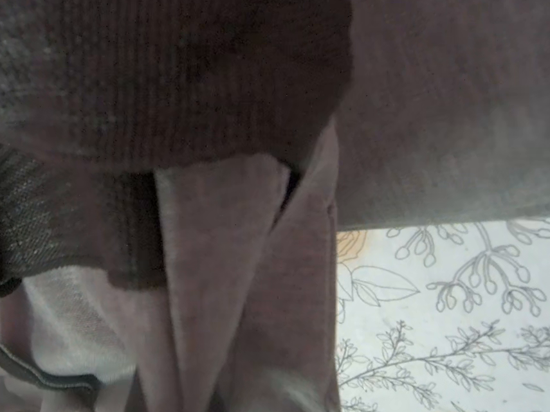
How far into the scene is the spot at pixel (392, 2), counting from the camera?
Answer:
~4.7 inches
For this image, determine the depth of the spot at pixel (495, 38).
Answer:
~4.6 inches
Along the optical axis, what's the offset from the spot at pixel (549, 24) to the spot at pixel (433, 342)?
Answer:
~3.8 inches
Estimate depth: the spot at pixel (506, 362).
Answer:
~7.8 inches
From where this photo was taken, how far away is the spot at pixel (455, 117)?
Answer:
~5.0 inches
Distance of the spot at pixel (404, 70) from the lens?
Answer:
~5.0 inches
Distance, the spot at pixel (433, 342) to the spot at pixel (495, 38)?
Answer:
~5.0 inches
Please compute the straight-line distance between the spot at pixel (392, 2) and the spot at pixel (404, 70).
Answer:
~0.7 inches
